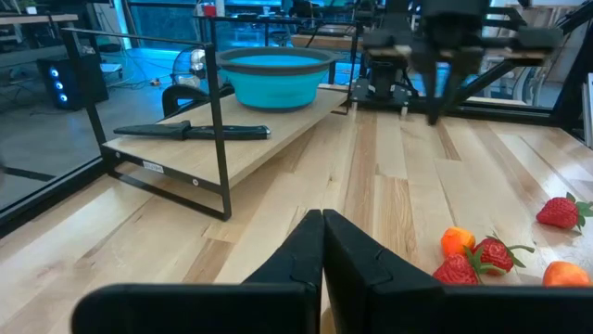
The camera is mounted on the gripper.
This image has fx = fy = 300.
Would pulling the fruit at (565, 274) toward the knife at (180, 131) mean dragging it to the right in the image?
A: yes
B: no
B: no

If a robot wrongly reported which side of the fruit at (565, 274) the knife at (180, 131) is on, what did it report, left or right?
A: right
B: left
A: right

If the gripper always grabs whichever remaining object is closest to the camera, would it grab the knife at (180, 131) earlier than the fruit at (565, 274)?
A: yes
B: no
B: no

